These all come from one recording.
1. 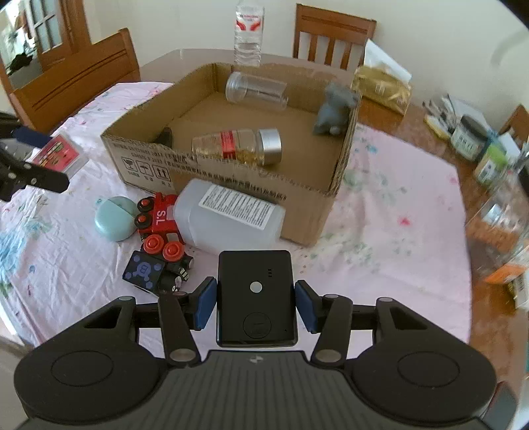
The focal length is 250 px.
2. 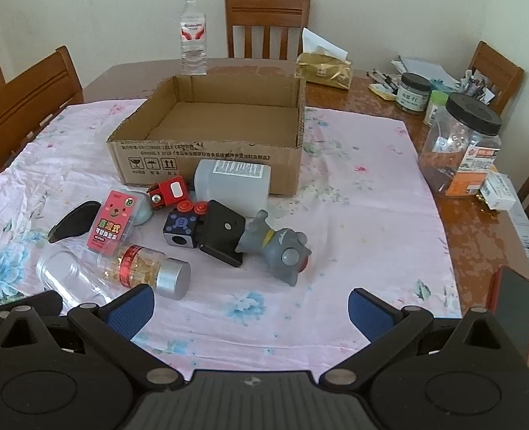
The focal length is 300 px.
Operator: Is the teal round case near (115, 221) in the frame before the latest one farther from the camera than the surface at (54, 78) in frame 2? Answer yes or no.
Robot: no
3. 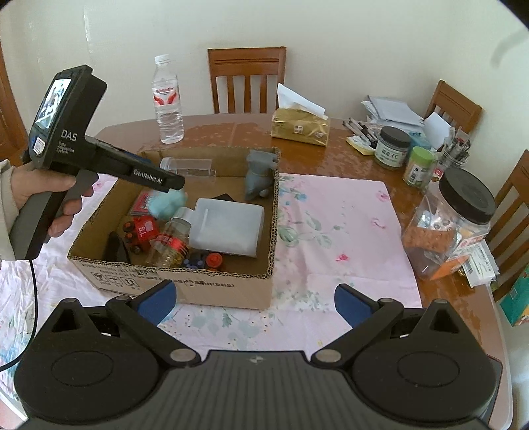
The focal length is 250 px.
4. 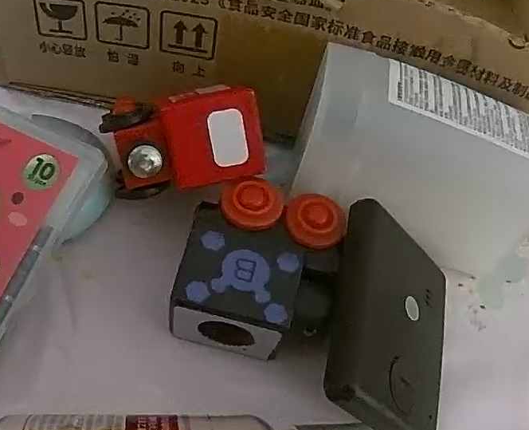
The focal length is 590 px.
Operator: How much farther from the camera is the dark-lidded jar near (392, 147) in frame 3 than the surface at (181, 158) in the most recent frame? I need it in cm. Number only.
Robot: 26
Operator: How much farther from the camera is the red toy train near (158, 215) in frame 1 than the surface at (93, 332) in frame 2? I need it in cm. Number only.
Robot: 15
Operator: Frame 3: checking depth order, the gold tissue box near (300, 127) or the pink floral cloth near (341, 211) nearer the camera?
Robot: pink floral cloth
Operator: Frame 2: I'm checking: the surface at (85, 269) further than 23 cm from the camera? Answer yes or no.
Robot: yes
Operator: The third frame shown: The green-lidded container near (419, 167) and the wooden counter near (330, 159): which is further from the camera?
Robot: wooden counter
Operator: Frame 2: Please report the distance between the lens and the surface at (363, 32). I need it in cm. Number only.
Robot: 121
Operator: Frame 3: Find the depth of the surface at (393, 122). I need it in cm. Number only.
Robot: 93
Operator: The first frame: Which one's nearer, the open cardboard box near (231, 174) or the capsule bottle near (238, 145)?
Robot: open cardboard box
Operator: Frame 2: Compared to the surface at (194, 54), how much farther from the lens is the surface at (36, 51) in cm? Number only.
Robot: 65
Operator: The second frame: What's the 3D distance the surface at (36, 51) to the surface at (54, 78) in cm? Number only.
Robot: 127
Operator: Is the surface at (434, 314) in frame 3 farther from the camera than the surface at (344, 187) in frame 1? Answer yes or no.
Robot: no
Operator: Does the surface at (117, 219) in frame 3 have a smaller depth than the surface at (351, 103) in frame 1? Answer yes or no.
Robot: no
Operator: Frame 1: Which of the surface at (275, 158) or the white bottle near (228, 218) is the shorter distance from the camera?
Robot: white bottle near (228, 218)
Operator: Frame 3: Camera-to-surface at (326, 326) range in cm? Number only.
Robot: 26
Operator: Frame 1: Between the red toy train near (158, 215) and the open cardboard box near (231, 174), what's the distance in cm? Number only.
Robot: 8
